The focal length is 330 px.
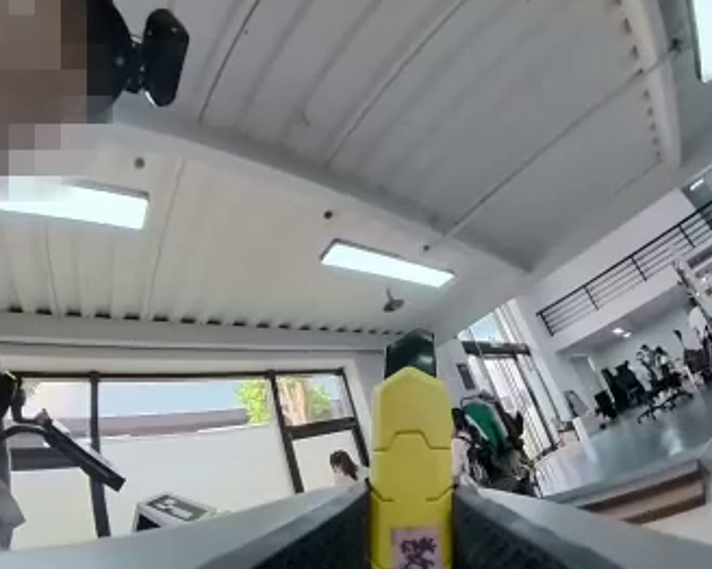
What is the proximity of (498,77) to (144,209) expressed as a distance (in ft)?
6.44

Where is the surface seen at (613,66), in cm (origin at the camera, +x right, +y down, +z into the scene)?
(159.0, -150.5, 161.4)

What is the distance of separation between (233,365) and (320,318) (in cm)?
102.1

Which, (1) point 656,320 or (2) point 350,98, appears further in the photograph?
(1) point 656,320

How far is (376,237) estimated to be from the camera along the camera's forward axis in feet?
8.78

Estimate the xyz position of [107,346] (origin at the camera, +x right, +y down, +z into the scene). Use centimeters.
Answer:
(-211.1, 45.3, 250.1)

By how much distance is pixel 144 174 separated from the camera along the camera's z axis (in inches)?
66.51

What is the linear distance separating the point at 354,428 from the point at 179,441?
76.07 inches

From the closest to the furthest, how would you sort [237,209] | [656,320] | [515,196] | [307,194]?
[307,194], [237,209], [515,196], [656,320]

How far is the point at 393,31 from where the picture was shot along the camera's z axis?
1.41 meters

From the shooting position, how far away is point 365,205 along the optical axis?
6.747 ft

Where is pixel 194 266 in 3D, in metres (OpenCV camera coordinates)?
(-1.192, -0.154, 2.398)

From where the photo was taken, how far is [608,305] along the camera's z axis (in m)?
4.58

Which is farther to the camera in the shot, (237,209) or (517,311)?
(517,311)

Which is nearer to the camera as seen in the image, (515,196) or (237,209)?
(237,209)

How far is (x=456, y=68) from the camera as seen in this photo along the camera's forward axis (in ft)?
5.26

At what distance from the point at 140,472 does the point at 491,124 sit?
3749 mm

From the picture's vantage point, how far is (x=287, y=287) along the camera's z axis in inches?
116.24

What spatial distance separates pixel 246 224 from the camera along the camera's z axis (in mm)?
2227

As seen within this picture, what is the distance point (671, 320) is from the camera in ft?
14.10

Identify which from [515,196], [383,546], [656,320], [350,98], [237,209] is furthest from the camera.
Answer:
[656,320]

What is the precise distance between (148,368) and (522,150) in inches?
140.40

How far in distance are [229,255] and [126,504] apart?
2.17 m
